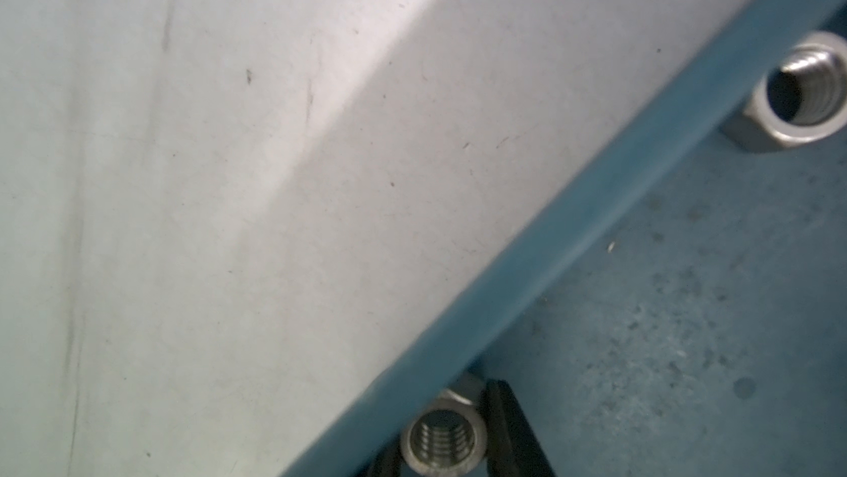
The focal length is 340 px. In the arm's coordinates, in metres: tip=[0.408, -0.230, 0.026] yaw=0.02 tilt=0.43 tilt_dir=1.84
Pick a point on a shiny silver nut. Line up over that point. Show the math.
Shiny silver nut: at (804, 101)
Where the gripper would land: (431, 393)
Offset right in the image ≈ 0.094 m
Offset up in the image ≈ 0.074 m
Image right, in the arm's axes = (cos(yaw), sin(yaw)) = (cos(0.02), sin(0.02)) = (1.000, 0.020)
Image up, in the arm's axes = (-sin(yaw), cos(yaw)) = (-0.020, 1.000)
Move = offset right × image right + offset up × image up = 0.094 × (1.000, 0.020) + 0.074 × (-0.020, 1.000) = (0.093, 0.076) m
Target = tip + move = (0.408, -0.230) + (0.093, 0.076) = (0.501, -0.154) m
Length of the move = √(0.093² + 0.076²) = 0.120 m
Lined up already (within 0.02 m)? 0.120 ≥ 0.02, so no
